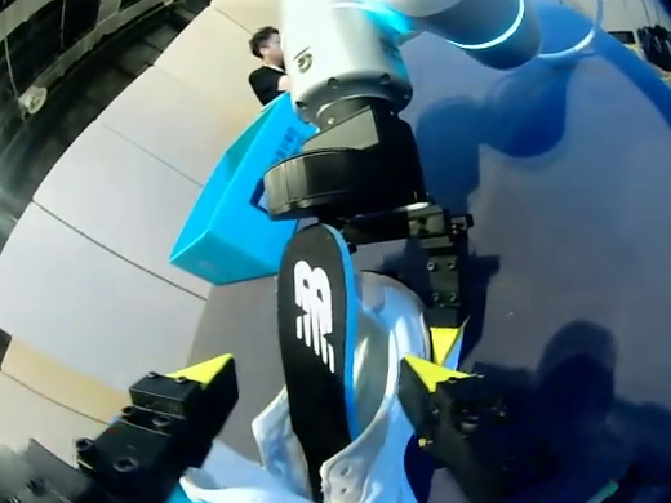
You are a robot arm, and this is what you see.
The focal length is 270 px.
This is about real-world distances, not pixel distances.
the spot at (x=96, y=169) to the spot at (x=89, y=311) straight line	95.1 centimeters
spatial distance the spot at (x=364, y=159) to the spot at (x=198, y=188)	208.5 centimeters
the spot at (x=96, y=169) depth (from camera)	125.3 centimeters
the spot at (x=262, y=404) farther than the spot at (x=456, y=252) by	16.3 centimeters
